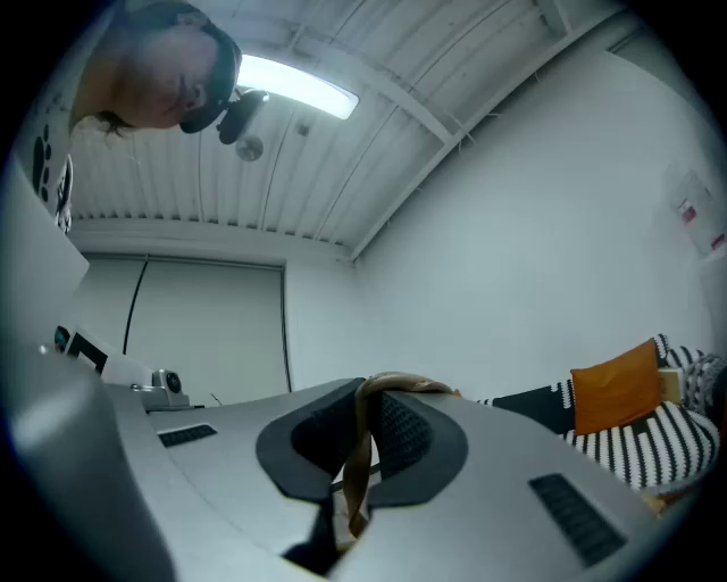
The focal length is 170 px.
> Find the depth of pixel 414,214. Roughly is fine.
approximately 6 feet
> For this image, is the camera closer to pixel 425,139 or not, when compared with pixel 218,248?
yes
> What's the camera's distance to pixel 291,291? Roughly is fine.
approximately 6 feet
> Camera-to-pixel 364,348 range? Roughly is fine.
approximately 7 feet
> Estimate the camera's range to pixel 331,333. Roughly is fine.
approximately 6 feet
